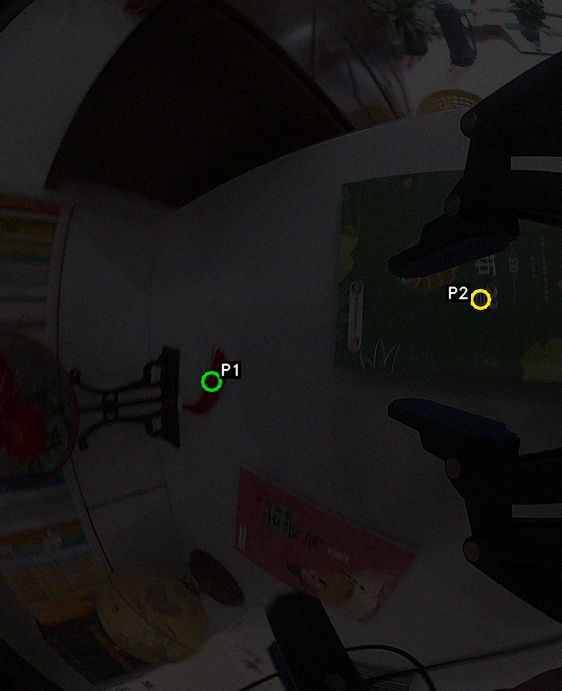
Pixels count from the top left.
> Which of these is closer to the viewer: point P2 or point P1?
Point P2.
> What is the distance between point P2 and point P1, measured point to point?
314mm.
